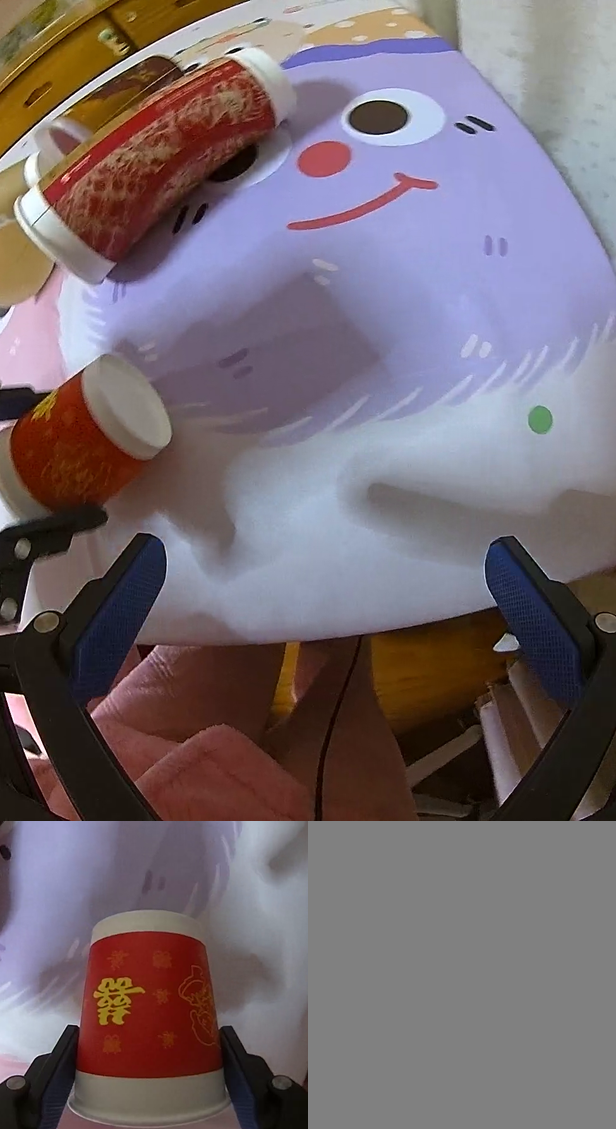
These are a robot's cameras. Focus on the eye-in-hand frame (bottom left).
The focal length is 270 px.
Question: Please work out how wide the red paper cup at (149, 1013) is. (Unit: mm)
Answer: I'd estimate 53 mm.

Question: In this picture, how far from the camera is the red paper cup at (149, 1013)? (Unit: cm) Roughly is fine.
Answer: It's roughly 9 cm from the lens.

